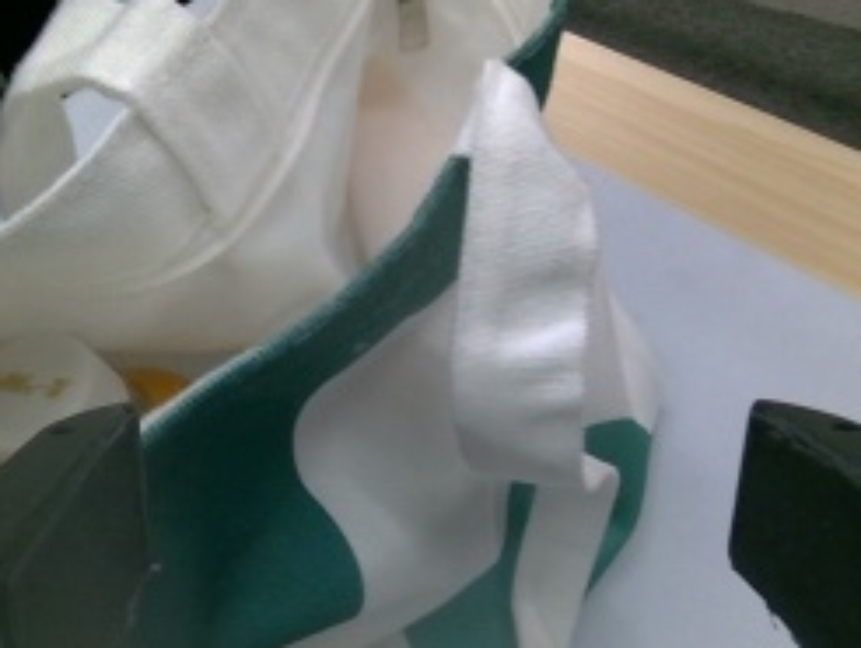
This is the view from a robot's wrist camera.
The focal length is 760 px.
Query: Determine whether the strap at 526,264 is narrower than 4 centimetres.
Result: Yes.
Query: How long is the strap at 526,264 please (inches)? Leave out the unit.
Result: 2.7
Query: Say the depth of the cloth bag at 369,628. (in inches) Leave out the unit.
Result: 8.4
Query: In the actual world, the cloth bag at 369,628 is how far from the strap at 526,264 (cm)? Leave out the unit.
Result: 12.5
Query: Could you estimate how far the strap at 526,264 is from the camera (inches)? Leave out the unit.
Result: 5.1
